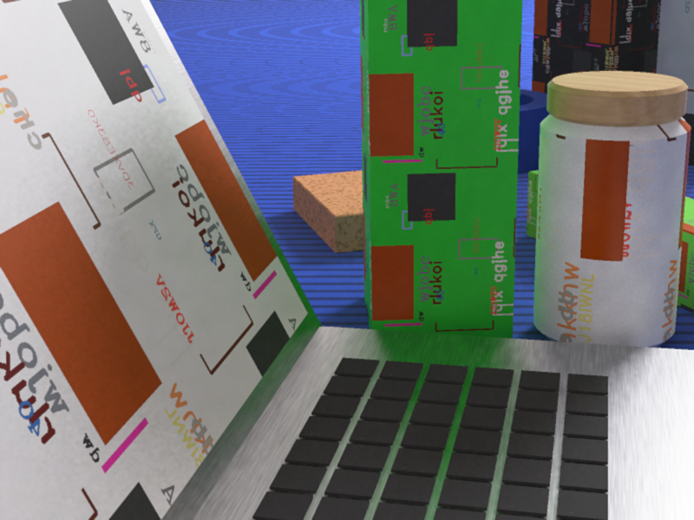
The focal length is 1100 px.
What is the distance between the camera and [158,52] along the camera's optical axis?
469 mm

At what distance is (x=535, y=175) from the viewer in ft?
2.169

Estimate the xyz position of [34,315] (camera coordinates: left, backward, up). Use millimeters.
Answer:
(91, -321, -16)

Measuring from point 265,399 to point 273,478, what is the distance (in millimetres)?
59

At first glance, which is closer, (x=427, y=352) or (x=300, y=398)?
(x=300, y=398)

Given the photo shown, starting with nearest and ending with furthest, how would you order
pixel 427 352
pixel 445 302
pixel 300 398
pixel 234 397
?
pixel 234 397 < pixel 300 398 < pixel 427 352 < pixel 445 302

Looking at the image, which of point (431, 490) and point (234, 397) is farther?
point (234, 397)

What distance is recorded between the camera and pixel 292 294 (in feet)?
1.627

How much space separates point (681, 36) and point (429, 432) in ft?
1.723

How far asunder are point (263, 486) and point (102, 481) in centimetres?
6.9

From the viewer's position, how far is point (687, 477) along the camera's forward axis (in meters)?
0.373

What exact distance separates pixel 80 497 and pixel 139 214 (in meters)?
0.124

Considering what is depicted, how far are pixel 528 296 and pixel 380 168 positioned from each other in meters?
0.133

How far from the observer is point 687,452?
38.9 cm

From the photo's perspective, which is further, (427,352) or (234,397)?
(427,352)

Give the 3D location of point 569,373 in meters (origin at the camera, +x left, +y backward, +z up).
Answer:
(-0.092, -0.455, -0.047)

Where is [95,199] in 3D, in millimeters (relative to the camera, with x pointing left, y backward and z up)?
(86, -377, 21)

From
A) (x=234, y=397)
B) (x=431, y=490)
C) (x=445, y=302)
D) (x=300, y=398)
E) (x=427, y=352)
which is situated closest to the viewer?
(x=431, y=490)

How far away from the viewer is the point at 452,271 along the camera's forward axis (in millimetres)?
506

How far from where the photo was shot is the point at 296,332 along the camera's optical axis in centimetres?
48.4

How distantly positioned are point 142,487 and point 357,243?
1.102 ft

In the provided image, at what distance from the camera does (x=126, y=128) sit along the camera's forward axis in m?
0.416

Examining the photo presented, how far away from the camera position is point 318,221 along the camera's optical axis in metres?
0.683
